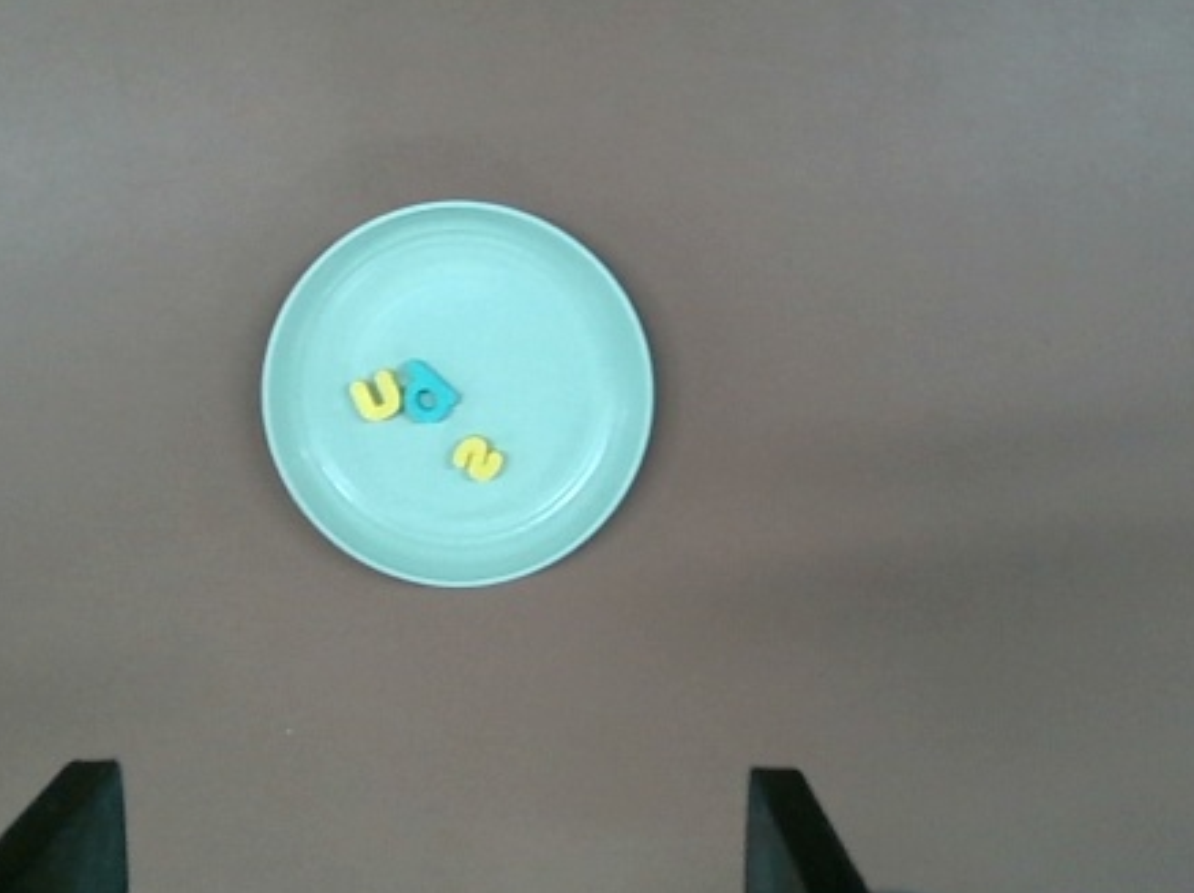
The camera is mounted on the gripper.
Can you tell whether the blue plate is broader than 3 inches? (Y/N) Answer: Y
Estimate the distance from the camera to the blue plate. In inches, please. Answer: The blue plate sits 21.6 inches from the camera.
